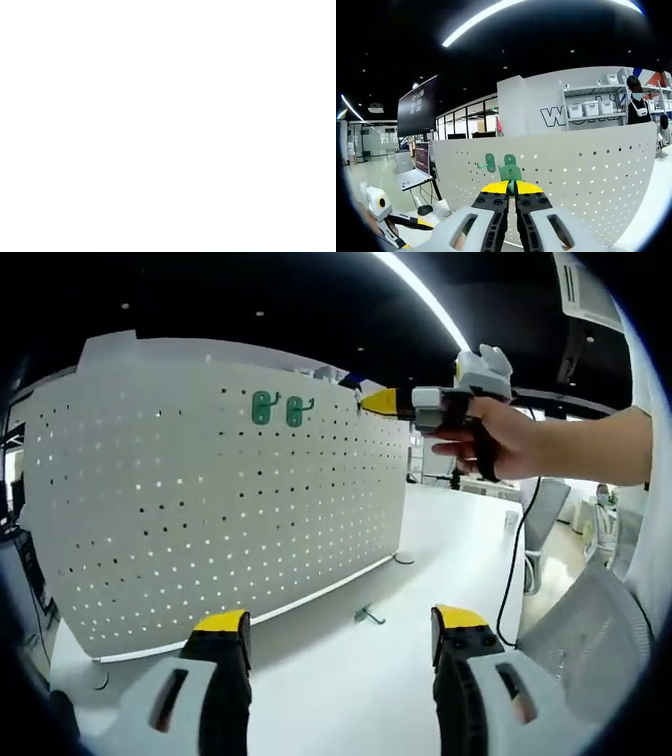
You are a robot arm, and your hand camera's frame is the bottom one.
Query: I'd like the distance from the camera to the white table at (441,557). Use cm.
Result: Around 56.0 centimeters.
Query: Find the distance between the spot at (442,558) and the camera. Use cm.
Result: Around 55.1 centimeters.
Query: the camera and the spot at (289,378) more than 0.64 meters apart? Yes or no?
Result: No.
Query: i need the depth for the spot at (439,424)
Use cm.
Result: Around 21.7 centimeters.
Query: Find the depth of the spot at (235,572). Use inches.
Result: Around 10.7 inches.
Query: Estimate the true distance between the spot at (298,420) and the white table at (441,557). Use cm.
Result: Around 50.4 centimeters.
